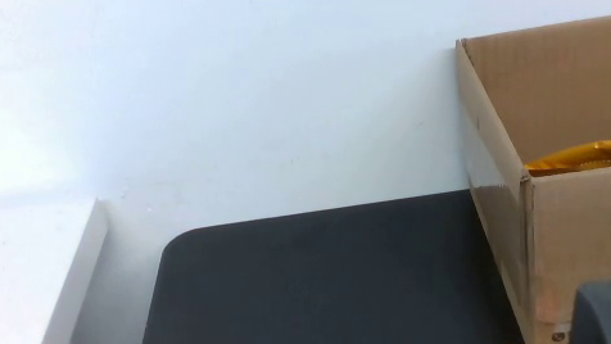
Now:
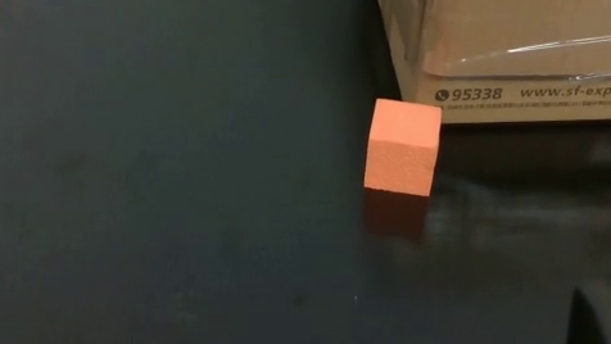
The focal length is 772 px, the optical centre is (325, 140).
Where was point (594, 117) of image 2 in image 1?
out of view
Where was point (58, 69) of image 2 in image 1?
[222, 340]
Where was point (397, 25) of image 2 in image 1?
[506, 269]
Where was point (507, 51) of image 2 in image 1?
hidden
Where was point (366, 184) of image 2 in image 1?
out of view
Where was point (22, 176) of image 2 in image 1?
out of view
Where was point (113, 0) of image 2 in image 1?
[258, 264]
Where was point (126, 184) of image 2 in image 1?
out of view
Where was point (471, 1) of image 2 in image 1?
[568, 261]
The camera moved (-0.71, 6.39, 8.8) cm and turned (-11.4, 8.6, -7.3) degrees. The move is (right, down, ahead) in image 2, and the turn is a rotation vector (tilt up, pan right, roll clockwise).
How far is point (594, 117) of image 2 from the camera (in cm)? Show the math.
In image 1: out of view, so can't triangulate
Estimated depth ≈ 47.8 cm
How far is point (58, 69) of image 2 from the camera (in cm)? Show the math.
In image 1: (222, 340)
Lens distortion: small
Without the rotation = (222, 340) rotated by (11.4, -8.6, 7.3) degrees = (90, 164)
Shift in y = 164 - 69 = 95 px
Pixels from centre = 164 - 140 = 24 px
Depth = (focal length * move down - pixels from centre * move ahead) / shift = (772 * 6.39 - 24 * 8.8) / 95 = (4933.08 - 211.2) / 95 = 4721.88 / 95 = 49.7 cm
